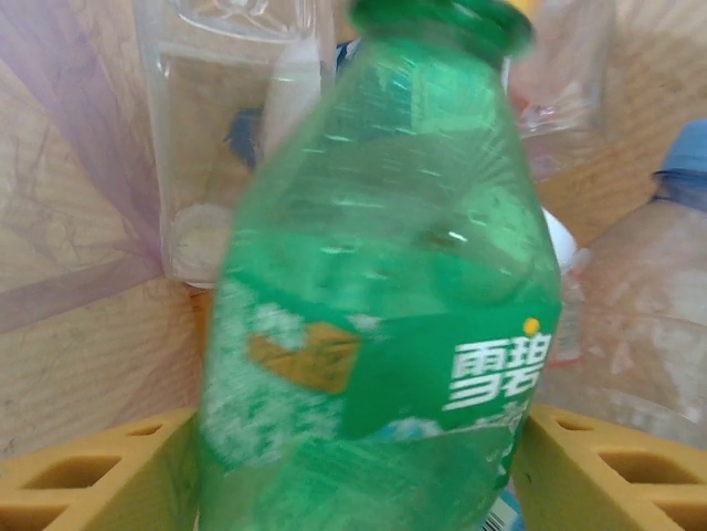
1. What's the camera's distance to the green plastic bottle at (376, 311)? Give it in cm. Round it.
6 centimeters
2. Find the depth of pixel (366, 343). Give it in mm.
60 millimeters
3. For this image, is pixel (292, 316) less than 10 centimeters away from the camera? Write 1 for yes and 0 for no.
1
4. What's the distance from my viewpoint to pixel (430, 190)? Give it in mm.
70 millimeters
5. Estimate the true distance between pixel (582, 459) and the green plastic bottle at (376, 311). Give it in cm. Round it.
4 centimeters
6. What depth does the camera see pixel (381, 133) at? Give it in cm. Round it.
7 centimeters
